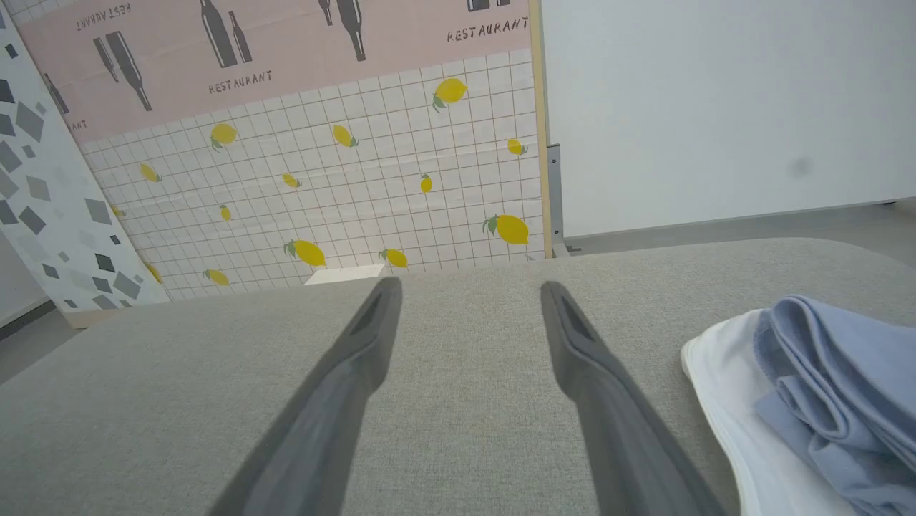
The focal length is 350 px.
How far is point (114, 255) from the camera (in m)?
1.031
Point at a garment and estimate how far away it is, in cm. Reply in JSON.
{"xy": [834, 355], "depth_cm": 17.4}
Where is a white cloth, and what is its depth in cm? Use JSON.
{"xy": [783, 489], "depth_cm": 16.6}
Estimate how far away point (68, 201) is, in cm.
95.7
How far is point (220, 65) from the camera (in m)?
0.760
